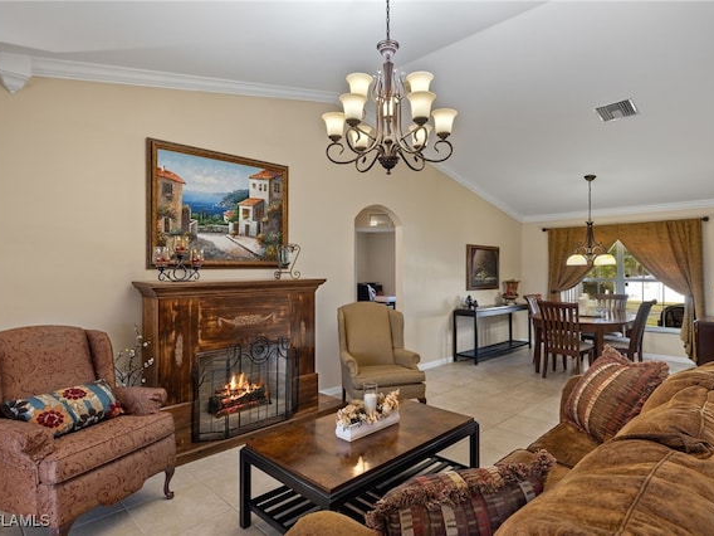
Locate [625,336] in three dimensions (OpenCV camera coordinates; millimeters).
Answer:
(3787, 966, 5702)

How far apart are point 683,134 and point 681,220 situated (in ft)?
7.86

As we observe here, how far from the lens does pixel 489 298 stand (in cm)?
691

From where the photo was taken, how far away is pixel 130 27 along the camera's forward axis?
2537 mm

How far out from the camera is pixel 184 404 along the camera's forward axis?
311 cm

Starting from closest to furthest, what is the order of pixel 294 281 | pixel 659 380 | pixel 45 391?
pixel 659 380, pixel 45 391, pixel 294 281

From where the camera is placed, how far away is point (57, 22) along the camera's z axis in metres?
2.40

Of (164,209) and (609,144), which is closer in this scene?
(164,209)

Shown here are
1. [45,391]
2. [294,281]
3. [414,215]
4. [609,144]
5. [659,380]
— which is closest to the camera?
[659,380]

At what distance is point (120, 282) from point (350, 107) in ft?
7.14

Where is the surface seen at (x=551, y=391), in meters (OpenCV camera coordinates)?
(2.20, 1.40, 4.60)

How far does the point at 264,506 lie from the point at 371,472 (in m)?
0.75

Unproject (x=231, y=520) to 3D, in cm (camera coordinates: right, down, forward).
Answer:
(-70, 141, 231)

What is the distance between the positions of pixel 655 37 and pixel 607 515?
3437 millimetres

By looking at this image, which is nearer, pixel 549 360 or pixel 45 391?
pixel 45 391

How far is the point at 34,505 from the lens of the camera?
201cm

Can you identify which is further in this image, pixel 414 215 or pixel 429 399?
pixel 414 215

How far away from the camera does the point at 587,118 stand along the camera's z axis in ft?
13.4

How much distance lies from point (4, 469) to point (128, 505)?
0.68 metres

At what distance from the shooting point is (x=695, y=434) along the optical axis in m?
1.05

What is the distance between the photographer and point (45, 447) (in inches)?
80.2

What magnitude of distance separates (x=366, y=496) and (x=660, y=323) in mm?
6177

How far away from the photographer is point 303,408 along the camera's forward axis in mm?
3860
